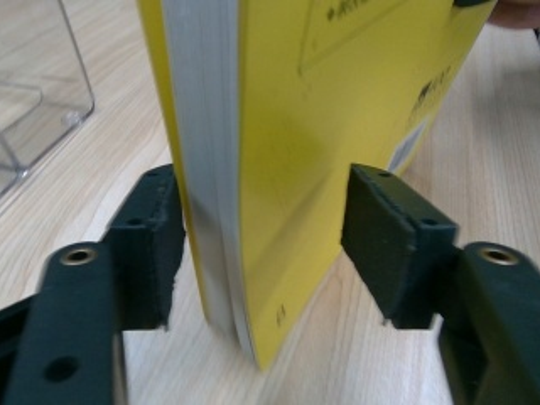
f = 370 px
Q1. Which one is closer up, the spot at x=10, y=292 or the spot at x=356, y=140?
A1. spot at x=356, y=140

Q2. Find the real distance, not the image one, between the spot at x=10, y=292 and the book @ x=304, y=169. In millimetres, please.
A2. 149

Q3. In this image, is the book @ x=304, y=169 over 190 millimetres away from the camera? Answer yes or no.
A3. No.

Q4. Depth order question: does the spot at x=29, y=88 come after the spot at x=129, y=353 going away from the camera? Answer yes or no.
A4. Yes.

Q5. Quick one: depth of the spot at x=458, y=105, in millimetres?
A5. 272

